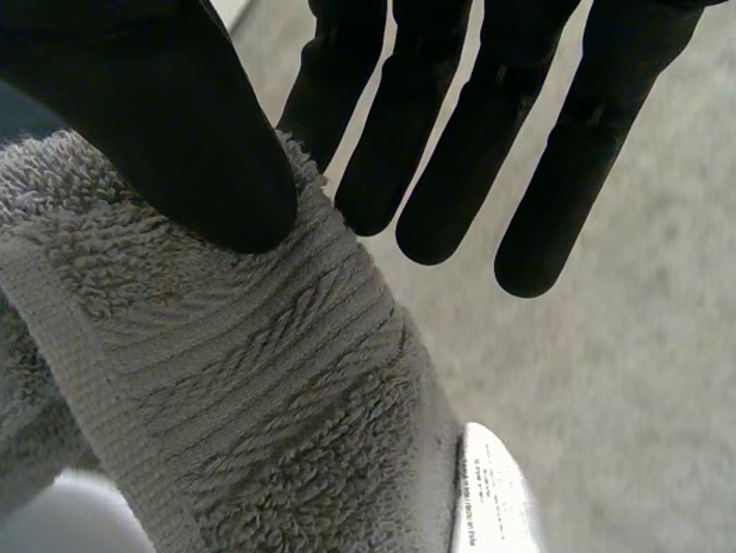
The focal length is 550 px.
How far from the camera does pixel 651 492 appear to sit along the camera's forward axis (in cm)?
59.4

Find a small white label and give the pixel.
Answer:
[491,500]

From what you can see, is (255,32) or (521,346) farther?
(255,32)

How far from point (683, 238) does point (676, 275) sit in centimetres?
4.1

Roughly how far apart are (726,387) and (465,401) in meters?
0.282

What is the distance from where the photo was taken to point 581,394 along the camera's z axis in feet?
2.090

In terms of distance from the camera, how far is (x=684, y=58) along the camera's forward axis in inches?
24.89

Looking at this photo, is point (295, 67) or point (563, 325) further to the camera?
point (295, 67)

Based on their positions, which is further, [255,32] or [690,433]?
[255,32]

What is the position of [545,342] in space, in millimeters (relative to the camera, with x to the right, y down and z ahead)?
(211, 79, 662)

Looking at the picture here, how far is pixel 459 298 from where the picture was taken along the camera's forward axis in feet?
2.349

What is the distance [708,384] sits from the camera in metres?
0.583

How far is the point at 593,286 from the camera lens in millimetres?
645

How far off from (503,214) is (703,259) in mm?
226

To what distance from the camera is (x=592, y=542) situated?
2.009ft

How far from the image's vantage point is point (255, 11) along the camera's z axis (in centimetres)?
93.9

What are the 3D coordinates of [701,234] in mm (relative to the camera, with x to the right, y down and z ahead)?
(363, -46, 603)

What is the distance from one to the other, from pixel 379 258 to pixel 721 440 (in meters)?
0.449
